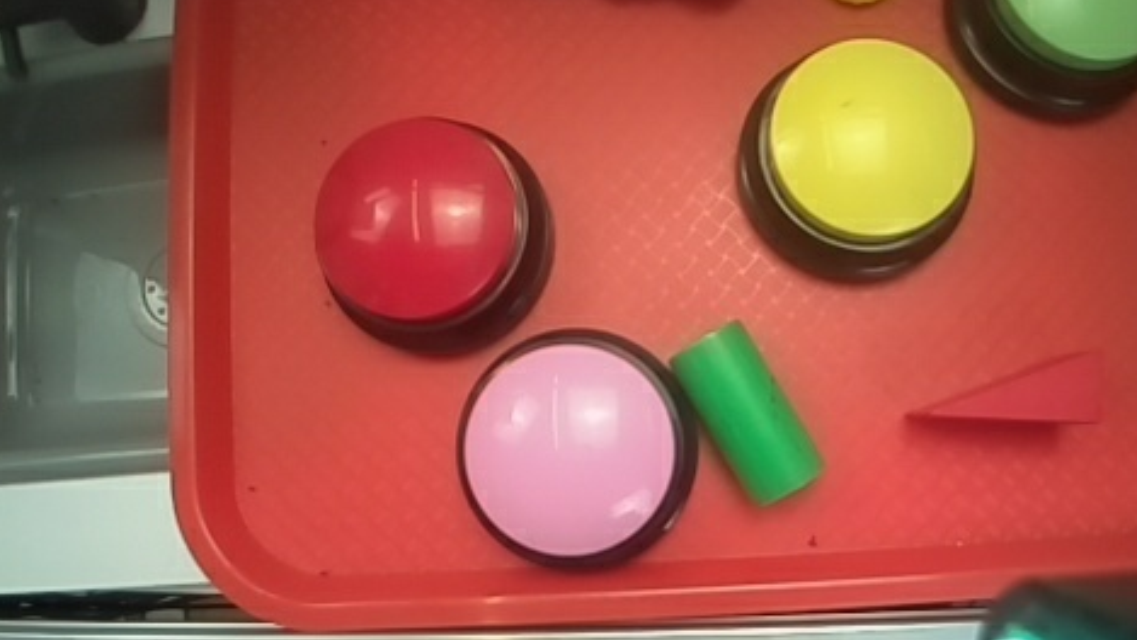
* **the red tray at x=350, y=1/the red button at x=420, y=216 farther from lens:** The red tray.
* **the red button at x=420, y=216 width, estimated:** 75mm.
